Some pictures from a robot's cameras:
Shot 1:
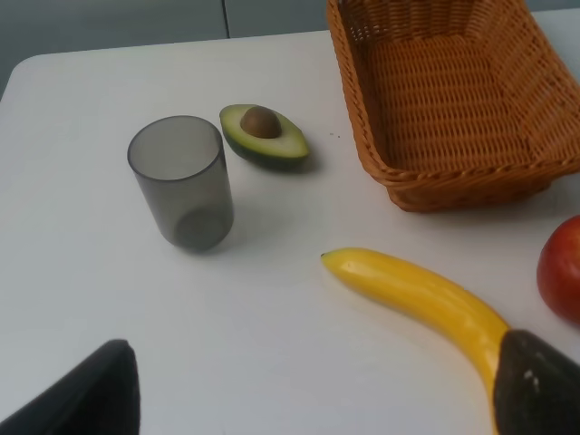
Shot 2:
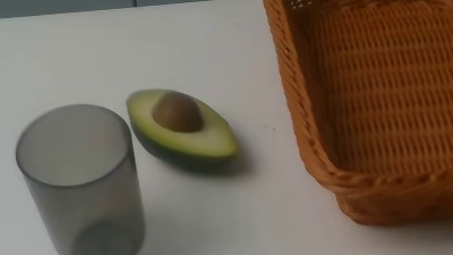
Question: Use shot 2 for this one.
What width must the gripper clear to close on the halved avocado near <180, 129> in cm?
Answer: 5.1

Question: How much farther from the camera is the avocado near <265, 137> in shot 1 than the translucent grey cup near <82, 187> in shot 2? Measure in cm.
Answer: 10.8

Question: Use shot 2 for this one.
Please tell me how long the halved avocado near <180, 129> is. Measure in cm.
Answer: 8.9

